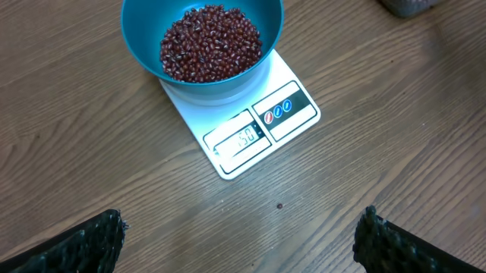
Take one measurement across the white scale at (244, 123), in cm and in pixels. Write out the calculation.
Physical size ≈ 15.1 cm
Edge pixels: (192, 132), (290, 69)
Apparent size = sqrt((290 - 192)^2 + (132 - 69)^2) = 117 px
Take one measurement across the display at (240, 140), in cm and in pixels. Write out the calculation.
Physical size ≈ 5.2 cm
Edge pixels: (219, 154), (255, 131)
Apparent size = sqrt((255 - 219)^2 + (154 - 131)^2) = 43 px
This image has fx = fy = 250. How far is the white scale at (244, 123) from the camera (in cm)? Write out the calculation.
Distance = focal length * physical size / apparent size = 250 * 15.1 / 117 = 32.3 cm
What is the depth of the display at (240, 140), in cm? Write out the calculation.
Distance = focal length * physical size / apparent size = 250 * 5.2 / 43 = 30.2 cm
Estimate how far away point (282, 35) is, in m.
0.36
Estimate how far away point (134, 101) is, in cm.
33.5
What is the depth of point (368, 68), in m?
0.35
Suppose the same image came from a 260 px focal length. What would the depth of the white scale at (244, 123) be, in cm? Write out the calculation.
Distance = focal length * physical size / apparent size = 260 * 15.1 / 117 = 33.6 cm
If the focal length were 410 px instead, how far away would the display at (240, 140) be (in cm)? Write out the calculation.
Distance = focal length * physical size / apparent size = 410 * 5.2 / 43 = 49.6 cm
